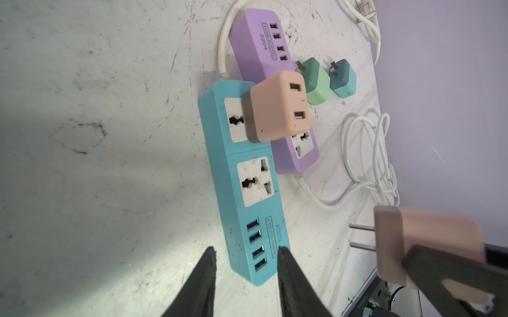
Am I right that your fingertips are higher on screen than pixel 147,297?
Yes.
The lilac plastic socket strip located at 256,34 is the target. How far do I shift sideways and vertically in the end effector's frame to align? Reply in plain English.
The gripper should go 0.009 meters right and 0.108 meters up.
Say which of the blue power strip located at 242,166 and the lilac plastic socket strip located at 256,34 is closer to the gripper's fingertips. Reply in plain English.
The answer is the blue power strip.
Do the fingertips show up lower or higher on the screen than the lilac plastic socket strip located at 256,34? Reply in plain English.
In the 2D image, the fingertips appear lower than the lilac plastic socket strip located at 256,34.
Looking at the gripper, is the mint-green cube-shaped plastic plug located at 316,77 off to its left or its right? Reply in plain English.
From what I can see, right.
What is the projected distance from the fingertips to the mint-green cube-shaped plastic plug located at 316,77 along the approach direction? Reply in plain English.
0.187 meters.
